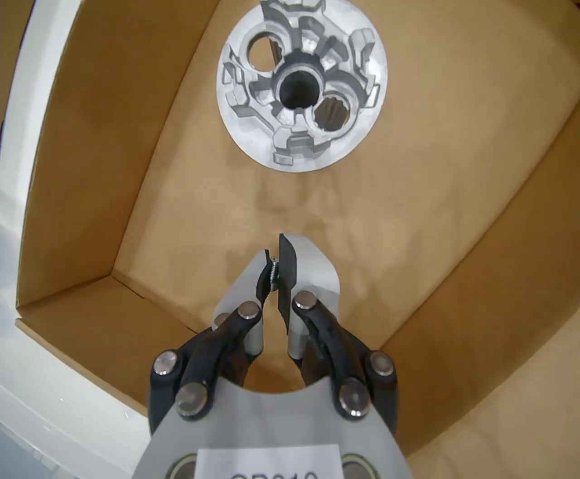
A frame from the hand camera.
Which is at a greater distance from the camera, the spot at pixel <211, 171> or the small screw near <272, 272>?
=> spot at pixel <211, 171>
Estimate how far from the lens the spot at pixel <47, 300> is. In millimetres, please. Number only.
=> 124
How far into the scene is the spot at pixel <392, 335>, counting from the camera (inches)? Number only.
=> 5.9
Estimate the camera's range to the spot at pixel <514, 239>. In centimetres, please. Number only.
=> 11.2
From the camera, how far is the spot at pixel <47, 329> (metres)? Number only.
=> 0.112
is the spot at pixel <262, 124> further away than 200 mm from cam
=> no
